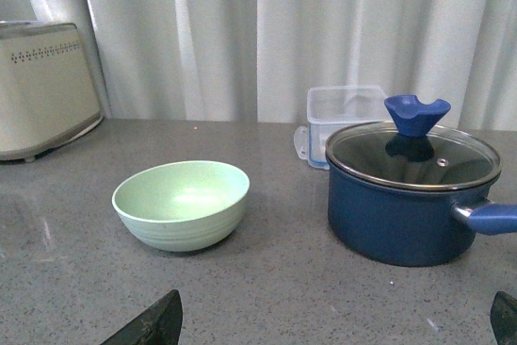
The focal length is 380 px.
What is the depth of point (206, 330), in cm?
28.6
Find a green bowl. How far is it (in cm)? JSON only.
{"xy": [183, 203], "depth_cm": 42.7}
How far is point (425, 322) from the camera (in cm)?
29.4
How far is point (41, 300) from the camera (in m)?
0.315
